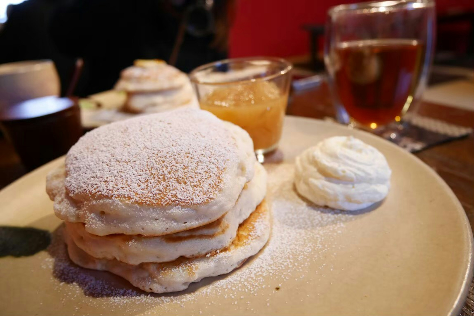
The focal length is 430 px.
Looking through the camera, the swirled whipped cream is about 23.8 cm away.
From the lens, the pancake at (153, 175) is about 20.3 cm away.
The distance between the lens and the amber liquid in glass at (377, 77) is 32.9 cm.
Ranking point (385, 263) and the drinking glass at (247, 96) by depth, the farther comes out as the drinking glass at (247, 96).
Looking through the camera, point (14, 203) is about 26.0 cm away.
